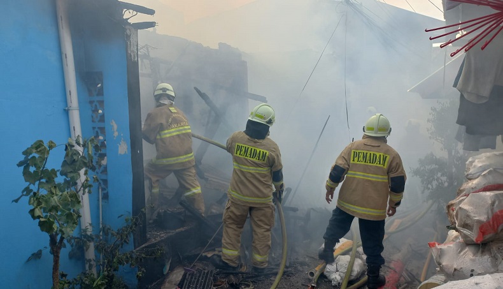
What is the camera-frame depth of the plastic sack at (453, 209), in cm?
324.2
